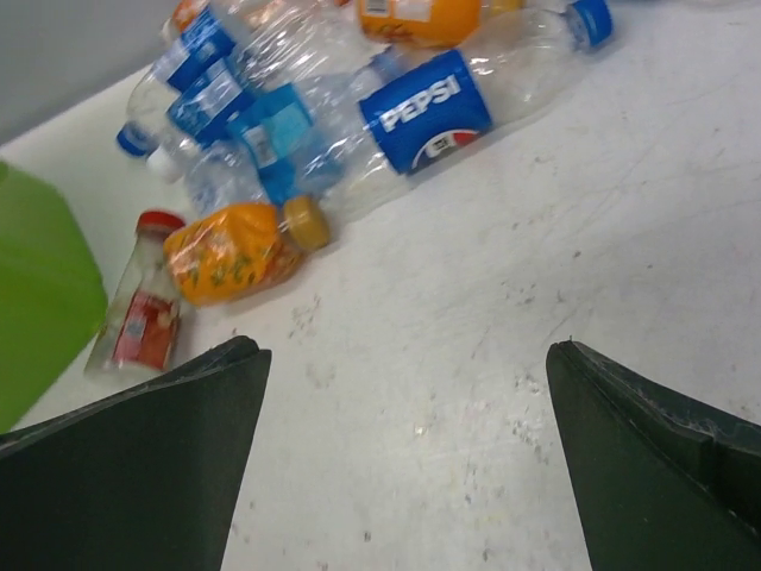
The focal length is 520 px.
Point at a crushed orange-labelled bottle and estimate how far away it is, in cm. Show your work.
Pixel: (236, 252)
Opposite edges: (171, 275), (325, 218)
Size in the image = √((325 − 171)² + (275 − 218)²) = 164 px
True size ≈ 11.9 cm
Distance from the camera = focal length × true size / size in the image = 520 × 11.9 / 164 = 37.7 cm
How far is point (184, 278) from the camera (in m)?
0.375
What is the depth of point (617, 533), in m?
0.101
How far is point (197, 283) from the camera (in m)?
0.376
